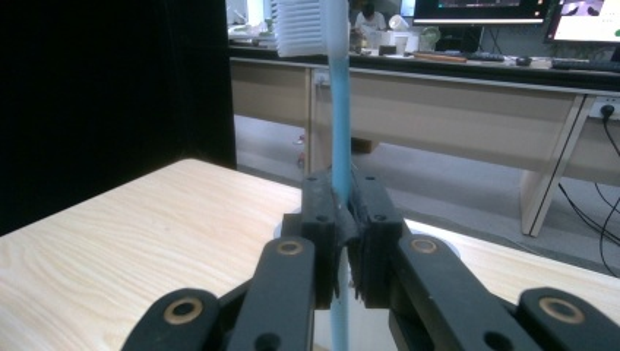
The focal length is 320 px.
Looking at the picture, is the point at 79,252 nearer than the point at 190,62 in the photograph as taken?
Yes

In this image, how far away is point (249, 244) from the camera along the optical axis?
43.7cm

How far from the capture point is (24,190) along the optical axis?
1.04 m

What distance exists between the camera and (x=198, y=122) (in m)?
1.52

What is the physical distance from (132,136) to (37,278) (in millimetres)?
1090

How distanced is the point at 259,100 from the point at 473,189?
1.36 m

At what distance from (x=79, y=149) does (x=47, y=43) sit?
1.199ft

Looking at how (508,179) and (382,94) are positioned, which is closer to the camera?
(382,94)

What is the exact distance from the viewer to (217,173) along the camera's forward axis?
634 millimetres

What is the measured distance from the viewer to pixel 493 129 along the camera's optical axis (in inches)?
52.72

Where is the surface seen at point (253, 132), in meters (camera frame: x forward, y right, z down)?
(2.715, -0.477, -0.366)

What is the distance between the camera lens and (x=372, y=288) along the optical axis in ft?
0.26

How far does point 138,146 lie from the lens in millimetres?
1378

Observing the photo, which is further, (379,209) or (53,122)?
(53,122)

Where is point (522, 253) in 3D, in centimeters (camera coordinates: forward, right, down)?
(42.7, 28.8, 10.6)

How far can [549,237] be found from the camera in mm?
1454

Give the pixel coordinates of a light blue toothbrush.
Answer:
(338, 110)

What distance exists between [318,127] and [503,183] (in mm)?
1182
